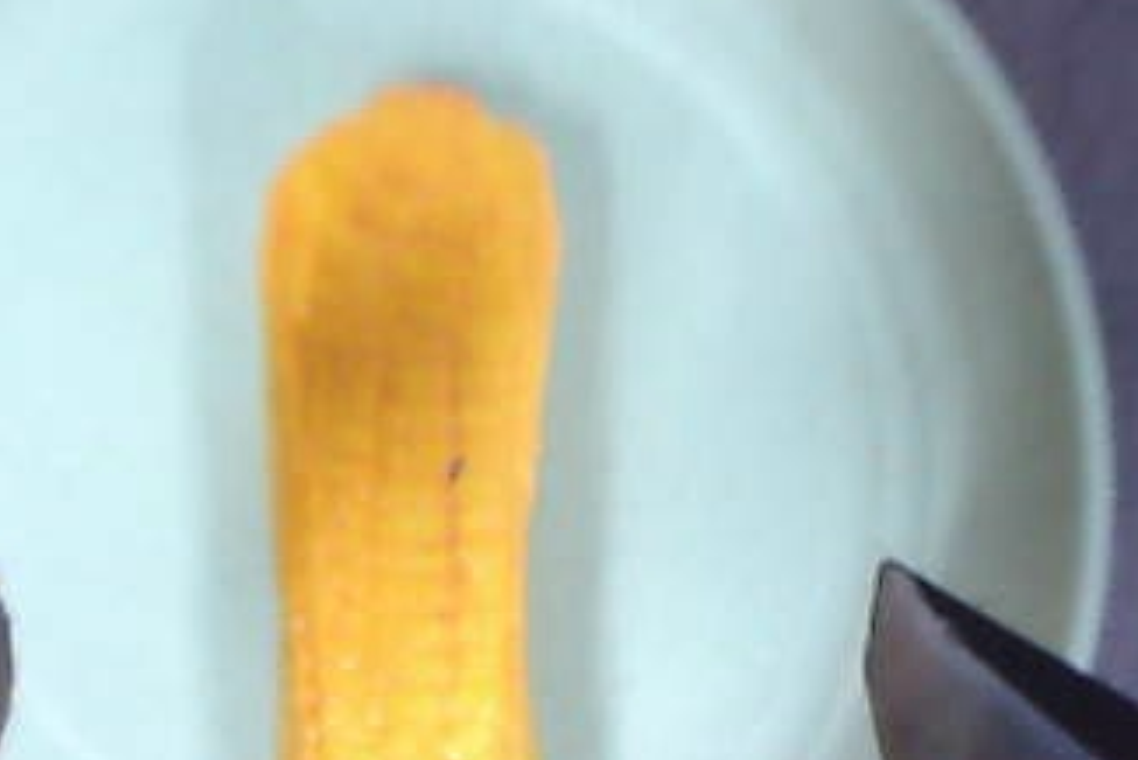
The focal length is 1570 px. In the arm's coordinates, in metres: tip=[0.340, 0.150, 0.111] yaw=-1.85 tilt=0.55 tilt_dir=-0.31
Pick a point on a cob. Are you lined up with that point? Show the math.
Cob: at (411, 569)
Spot straight below the gripper: (428, 598)
Error right in the picture ≈ -0.003 m
Error up in the picture ≈ 0.003 m
Picture right, in the arm's axes = (cos(yaw), sin(yaw)) = (cos(-1.85), sin(-1.85)) = (-0.276, -0.961)
Picture up, in the arm's axes = (-sin(yaw), cos(yaw)) = (0.961, -0.276)
Move = error right × picture right + error up × picture up = -0.003 × (-0.276, -0.961) + 0.003 × (0.961, -0.276) = (0.004, 0.002) m
Goal = tip + move = (0.340, 0.150) + (0.004, 0.002) = (0.344, 0.152) m
Distance to move = √(0.004² + 0.002²) = 0.004 m
Lined up (within 0.02 m)? 0.004 < 0.02, so yes
